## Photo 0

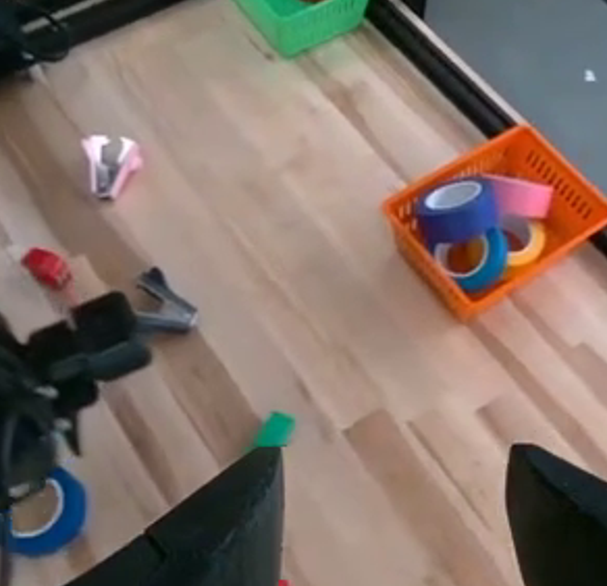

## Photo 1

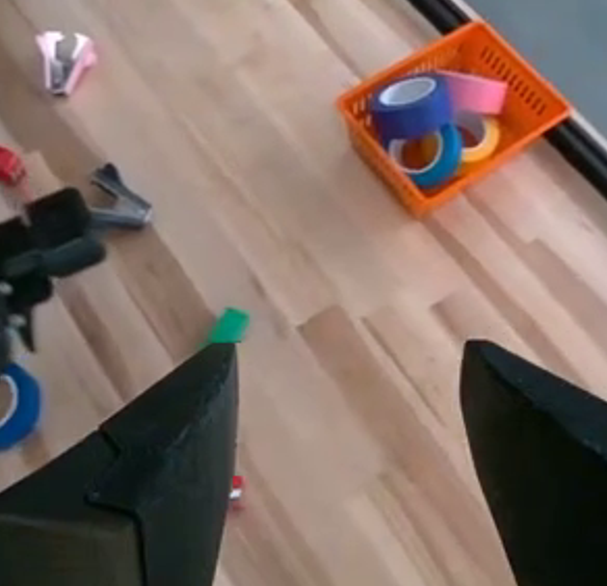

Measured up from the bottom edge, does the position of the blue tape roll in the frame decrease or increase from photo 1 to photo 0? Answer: decrease
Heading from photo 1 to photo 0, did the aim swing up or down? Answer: up
